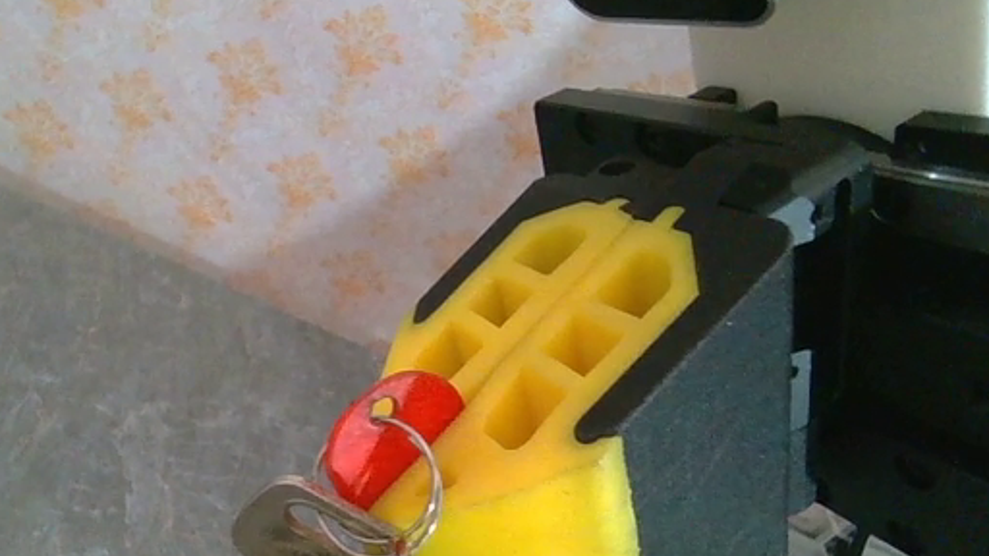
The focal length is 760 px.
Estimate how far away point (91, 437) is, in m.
0.47
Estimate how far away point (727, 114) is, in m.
0.13
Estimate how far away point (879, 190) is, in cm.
11.3
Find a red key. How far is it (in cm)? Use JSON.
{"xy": [366, 456], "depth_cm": 10.5}
